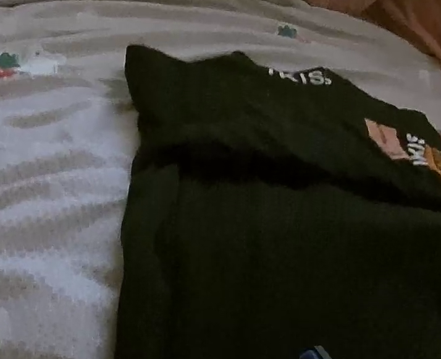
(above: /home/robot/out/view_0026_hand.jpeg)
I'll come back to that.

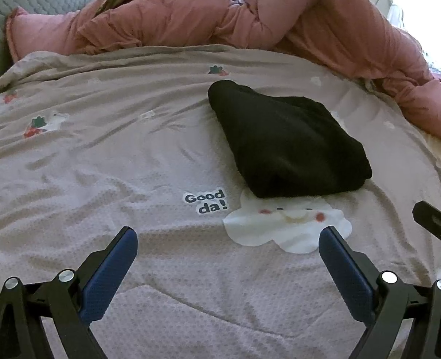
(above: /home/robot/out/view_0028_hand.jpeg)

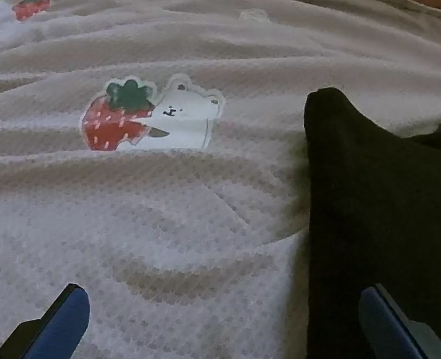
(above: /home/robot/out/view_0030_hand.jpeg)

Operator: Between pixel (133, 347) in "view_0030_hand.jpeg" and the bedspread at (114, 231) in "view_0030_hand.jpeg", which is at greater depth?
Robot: The bedspread at (114, 231) in "view_0030_hand.jpeg".
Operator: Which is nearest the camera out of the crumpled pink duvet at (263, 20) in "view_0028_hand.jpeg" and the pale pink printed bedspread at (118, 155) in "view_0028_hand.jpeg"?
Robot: The pale pink printed bedspread.
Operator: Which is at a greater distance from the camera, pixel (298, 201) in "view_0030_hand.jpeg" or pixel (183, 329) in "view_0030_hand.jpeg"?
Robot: Pixel (298, 201) in "view_0030_hand.jpeg".
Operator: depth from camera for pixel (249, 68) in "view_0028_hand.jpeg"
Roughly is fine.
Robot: About 56 cm.
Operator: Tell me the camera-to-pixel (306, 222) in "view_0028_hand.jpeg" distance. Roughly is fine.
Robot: About 23 cm.
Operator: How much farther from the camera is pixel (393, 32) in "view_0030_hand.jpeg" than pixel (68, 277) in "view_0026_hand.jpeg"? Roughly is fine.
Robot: 18 cm.
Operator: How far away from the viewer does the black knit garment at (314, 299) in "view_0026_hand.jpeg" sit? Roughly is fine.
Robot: About 19 cm.
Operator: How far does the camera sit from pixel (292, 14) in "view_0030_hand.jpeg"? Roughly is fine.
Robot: About 34 cm.
